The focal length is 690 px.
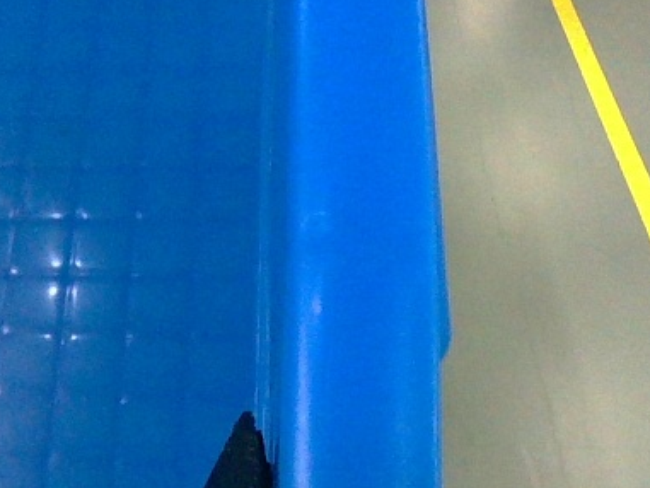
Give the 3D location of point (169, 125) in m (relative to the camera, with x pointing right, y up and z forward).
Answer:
(-0.058, 0.044, 0.253)

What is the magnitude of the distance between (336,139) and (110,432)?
0.17 m

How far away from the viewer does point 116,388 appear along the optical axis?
218 mm

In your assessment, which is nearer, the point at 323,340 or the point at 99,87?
the point at 323,340

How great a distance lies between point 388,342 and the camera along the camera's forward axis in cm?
7.0

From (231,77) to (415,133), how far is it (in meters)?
0.20

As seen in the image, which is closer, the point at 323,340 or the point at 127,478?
the point at 323,340

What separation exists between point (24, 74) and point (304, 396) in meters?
0.23

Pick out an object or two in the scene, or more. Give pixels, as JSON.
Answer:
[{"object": "grey floor", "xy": [546, 280]}]

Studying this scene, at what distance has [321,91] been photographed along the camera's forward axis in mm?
77

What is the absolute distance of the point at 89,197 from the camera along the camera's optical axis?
23.9cm

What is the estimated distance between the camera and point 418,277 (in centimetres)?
7.2

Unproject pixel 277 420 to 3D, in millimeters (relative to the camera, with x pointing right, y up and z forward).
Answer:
(-5, -19, 71)

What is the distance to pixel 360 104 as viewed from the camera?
3.03 inches

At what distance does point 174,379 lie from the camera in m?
0.22

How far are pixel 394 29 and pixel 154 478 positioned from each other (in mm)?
179

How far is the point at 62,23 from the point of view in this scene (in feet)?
0.86
